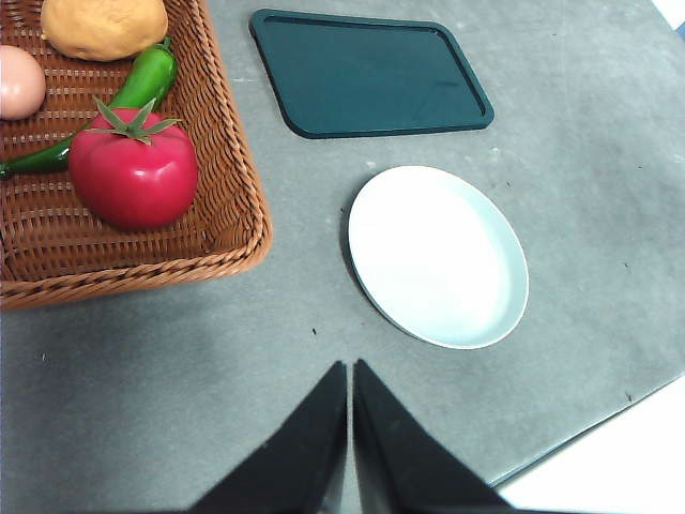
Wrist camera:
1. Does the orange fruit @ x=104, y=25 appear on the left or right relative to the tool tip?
left
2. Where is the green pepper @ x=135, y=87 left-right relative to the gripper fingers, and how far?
16.5 centimetres to the left
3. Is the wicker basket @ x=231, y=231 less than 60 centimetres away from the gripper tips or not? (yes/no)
yes
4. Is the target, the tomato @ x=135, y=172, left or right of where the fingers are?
left
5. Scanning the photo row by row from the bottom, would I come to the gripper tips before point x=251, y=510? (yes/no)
no
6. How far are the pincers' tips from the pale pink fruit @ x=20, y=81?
34.6 centimetres
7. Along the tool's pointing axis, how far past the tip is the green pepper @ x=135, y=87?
29.0 centimetres
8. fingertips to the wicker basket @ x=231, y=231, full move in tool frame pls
8.8 centimetres to the left, then 3.5 centimetres down, then 23.2 centimetres forward
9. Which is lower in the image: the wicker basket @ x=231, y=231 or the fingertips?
the fingertips
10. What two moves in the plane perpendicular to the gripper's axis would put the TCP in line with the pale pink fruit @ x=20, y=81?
22.8 centimetres to the left, then 6.7 centimetres up
